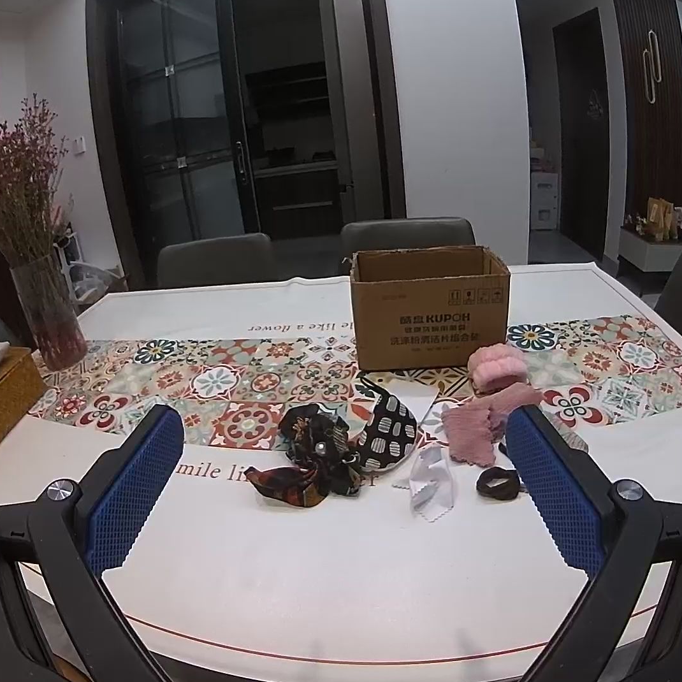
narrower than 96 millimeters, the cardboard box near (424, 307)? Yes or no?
No.
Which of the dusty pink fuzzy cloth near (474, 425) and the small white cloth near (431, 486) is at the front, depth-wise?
The small white cloth.
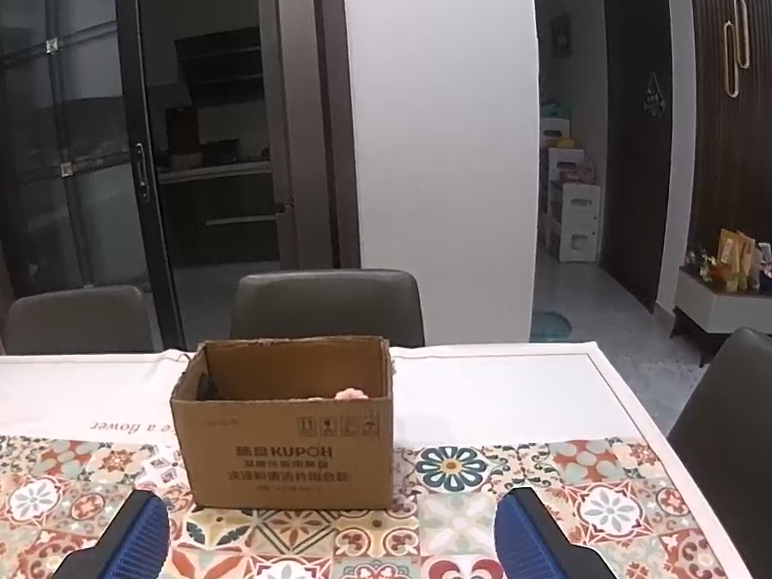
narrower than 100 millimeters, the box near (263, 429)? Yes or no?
No.
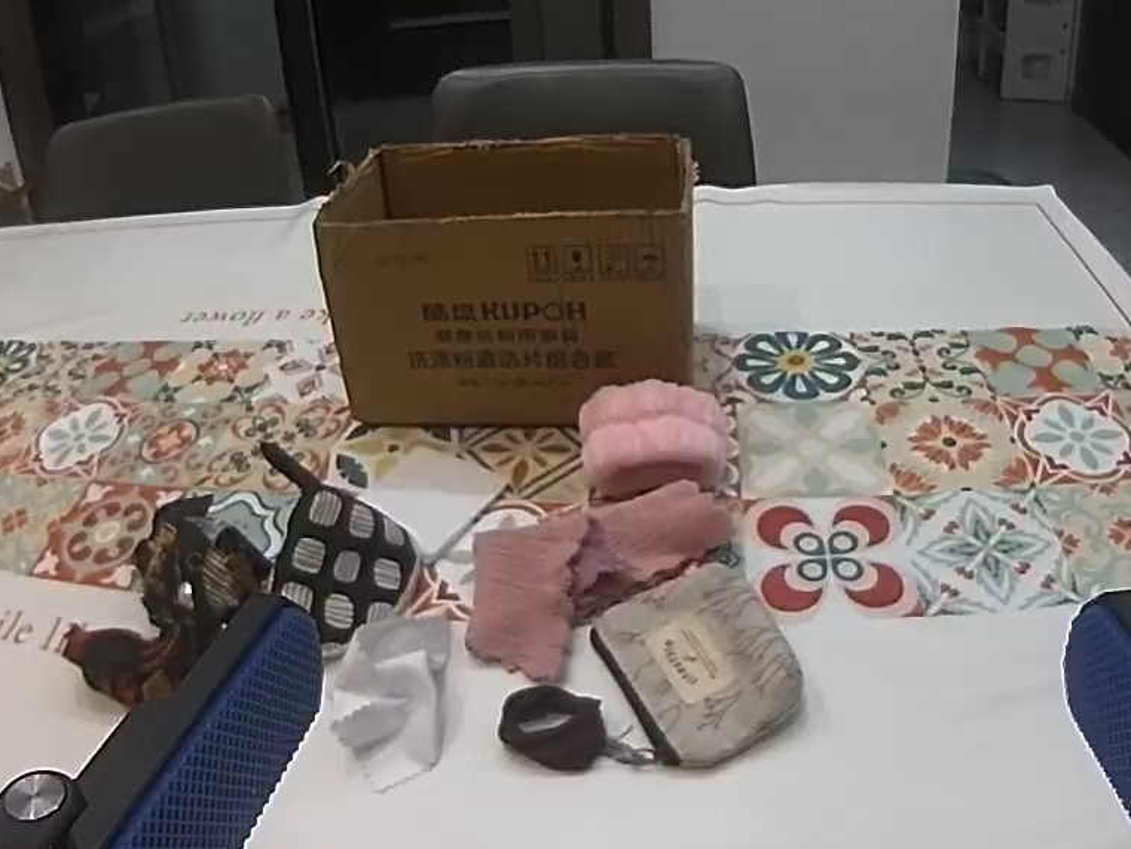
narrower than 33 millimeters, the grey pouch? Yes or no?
No.
